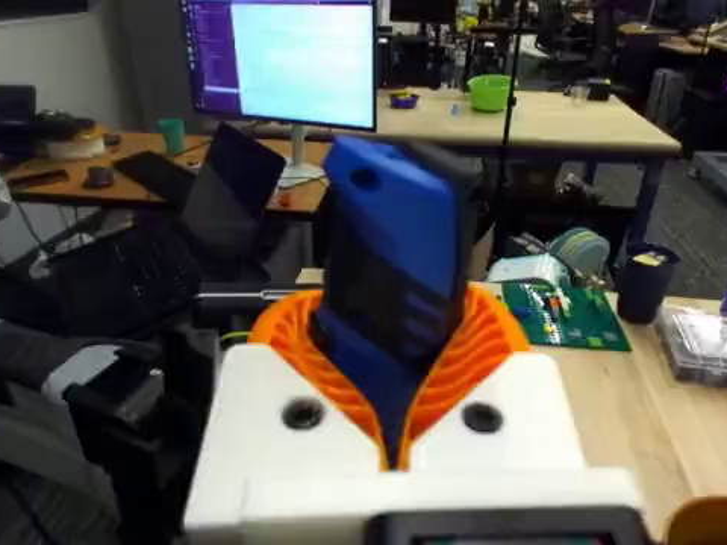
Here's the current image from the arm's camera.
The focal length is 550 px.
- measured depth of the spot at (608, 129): 8.6 feet
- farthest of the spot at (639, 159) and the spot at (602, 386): The spot at (639, 159)
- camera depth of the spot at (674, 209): 13.4 feet
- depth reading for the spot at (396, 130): 8.6 feet
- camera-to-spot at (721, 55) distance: 17.8 feet
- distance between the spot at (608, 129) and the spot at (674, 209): 6.1 feet
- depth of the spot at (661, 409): 2.2 feet
